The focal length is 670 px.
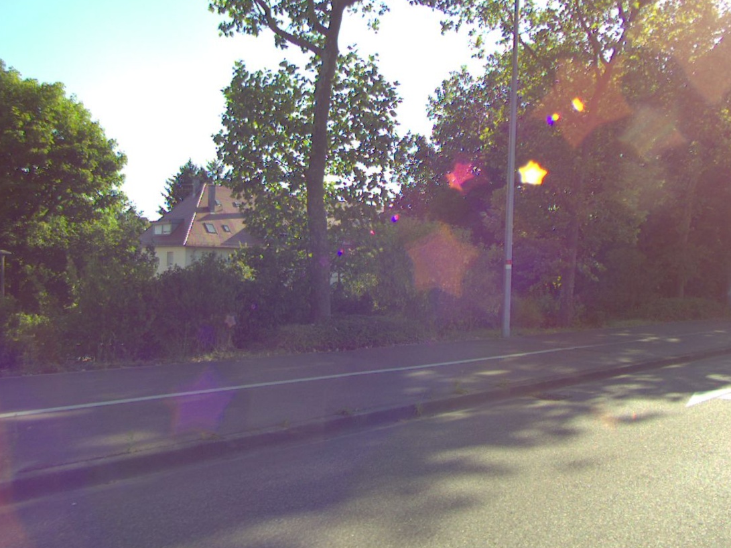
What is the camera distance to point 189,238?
60082 mm

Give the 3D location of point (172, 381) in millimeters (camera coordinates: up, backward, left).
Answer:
(-1239, -7718, 2310)

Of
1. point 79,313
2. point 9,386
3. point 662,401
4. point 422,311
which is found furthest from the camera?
point 422,311

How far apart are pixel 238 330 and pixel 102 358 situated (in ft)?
10.0

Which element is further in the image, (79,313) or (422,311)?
(422,311)

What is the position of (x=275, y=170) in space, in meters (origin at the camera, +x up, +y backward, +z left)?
(1.90, -12.62, 1.73)

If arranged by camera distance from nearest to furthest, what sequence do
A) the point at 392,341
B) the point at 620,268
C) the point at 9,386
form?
the point at 9,386
the point at 392,341
the point at 620,268

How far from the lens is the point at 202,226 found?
6241 centimetres

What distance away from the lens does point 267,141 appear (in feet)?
45.2

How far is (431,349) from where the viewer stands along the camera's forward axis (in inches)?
487

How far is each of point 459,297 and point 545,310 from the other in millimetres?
5036

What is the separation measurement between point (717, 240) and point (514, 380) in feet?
75.7

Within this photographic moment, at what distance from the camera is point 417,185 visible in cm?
4615

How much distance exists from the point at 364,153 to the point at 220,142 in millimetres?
3069

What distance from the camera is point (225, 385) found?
25.3ft

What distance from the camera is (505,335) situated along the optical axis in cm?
1548

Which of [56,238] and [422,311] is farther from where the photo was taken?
[56,238]

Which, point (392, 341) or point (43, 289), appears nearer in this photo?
point (43, 289)

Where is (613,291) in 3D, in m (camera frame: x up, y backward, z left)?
(-0.60, -25.41, -8.81)

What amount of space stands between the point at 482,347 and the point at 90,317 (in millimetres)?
7140

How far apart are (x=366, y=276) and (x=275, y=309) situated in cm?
422

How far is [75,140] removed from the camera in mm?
29301

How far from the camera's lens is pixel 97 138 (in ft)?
94.8
